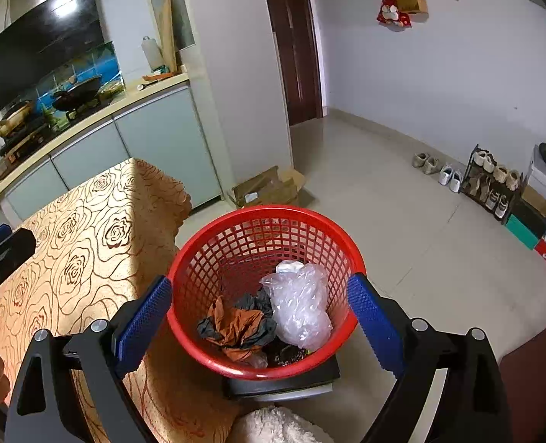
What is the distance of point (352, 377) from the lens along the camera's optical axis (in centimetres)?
64.8

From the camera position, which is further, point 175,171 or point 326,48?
point 326,48

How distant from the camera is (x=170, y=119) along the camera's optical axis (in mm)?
948

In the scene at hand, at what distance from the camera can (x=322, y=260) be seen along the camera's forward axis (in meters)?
0.298

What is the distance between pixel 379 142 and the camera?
5.522ft

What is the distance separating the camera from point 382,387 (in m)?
0.594

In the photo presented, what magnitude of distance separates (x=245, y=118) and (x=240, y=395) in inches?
36.01

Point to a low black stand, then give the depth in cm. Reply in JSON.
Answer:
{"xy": [281, 384], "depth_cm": 29.3}

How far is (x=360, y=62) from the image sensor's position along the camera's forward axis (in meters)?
1.518

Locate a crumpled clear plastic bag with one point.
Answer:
(298, 307)

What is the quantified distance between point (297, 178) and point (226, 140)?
36.2 centimetres

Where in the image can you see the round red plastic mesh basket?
(266, 292)

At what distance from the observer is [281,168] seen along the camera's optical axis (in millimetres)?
1154

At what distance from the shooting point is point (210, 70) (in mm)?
694

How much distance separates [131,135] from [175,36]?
50.4cm

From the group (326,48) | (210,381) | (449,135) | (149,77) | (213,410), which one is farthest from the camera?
(326,48)

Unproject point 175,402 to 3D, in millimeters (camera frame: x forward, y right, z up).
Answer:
(154, -86, -167)

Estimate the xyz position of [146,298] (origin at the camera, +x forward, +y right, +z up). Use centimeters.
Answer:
(8.2, -5.1, -3.2)

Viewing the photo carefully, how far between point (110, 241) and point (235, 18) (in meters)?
0.834

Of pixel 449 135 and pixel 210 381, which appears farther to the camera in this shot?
pixel 449 135

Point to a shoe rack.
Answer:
(492,185)
